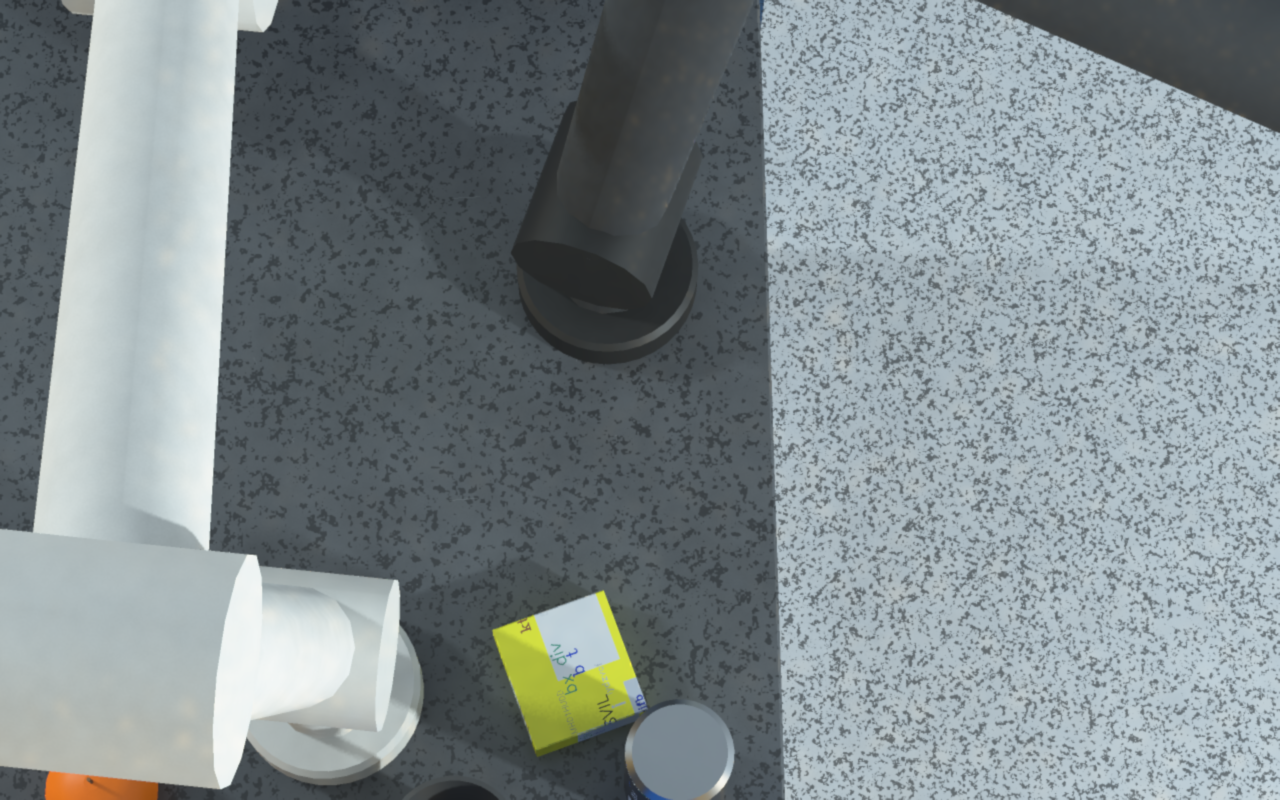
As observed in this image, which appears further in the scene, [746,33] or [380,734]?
[746,33]

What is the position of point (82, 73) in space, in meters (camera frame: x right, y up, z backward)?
(-0.395, 0.231, -1.742)

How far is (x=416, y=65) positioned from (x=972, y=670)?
0.864 metres

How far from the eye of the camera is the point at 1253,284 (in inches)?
94.65

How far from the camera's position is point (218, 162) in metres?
1.126

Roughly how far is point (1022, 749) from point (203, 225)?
1.355 m

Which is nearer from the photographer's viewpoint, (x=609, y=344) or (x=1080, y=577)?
(x=609, y=344)

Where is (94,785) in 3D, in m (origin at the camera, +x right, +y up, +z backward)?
(-0.339, -0.239, -1.525)

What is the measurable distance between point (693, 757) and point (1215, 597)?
3.198ft

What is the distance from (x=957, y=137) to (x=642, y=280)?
992mm

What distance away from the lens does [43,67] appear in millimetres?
1743

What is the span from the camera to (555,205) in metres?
1.523

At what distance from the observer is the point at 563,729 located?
5.174 ft

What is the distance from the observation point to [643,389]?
1.676 metres

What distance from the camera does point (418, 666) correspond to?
5.197ft

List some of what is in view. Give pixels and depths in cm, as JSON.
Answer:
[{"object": "can", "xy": [678, 753], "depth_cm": 147.8}]

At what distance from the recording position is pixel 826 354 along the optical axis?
237.7 cm

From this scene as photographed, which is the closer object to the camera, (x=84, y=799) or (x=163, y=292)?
(x=163, y=292)
